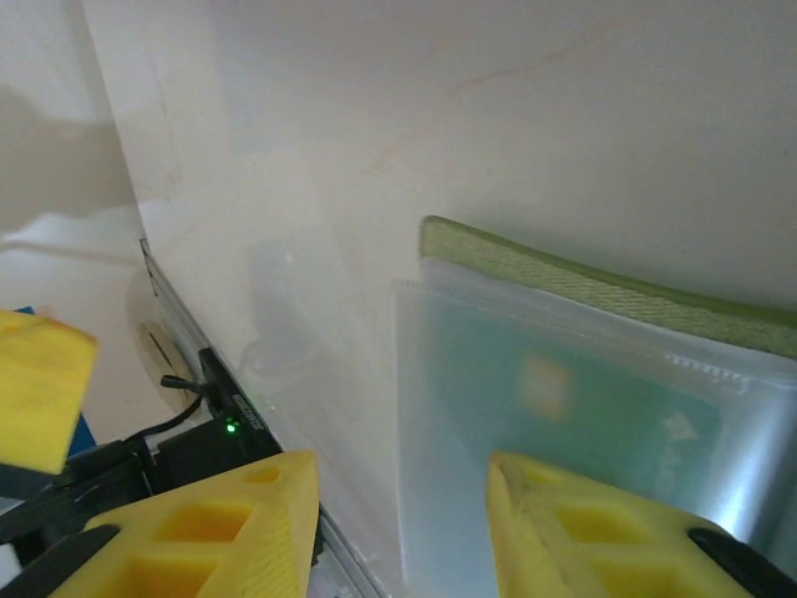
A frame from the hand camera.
### Would pulling the credit card seen at <585, 393> to the right bring it closer to the centre of the photo?
no

### With the camera turning rightward, would whatever is at the centre of the current view leave the shot later or earlier than the card holder seen at <598, 287>?
earlier

